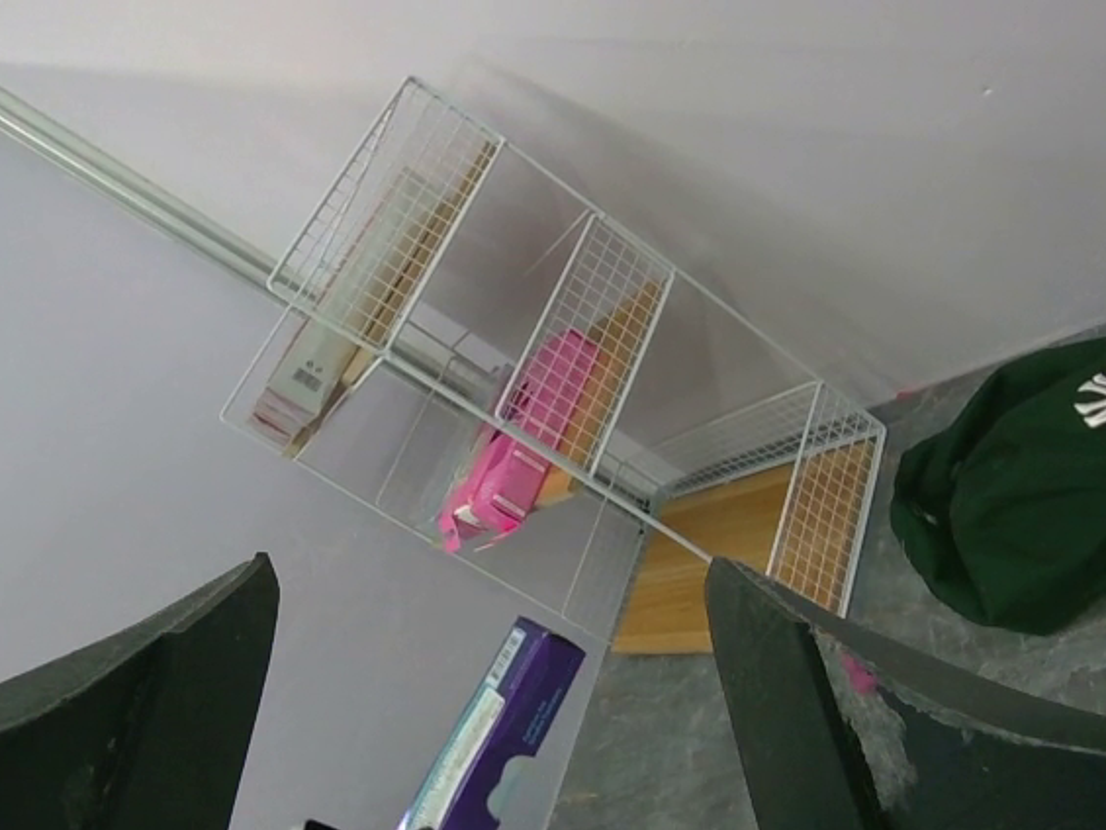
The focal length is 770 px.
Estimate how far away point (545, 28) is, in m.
0.504
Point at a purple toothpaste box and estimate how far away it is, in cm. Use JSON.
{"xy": [502, 725], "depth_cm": 53.8}
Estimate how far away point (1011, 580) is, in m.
0.428
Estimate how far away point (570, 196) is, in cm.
61.5
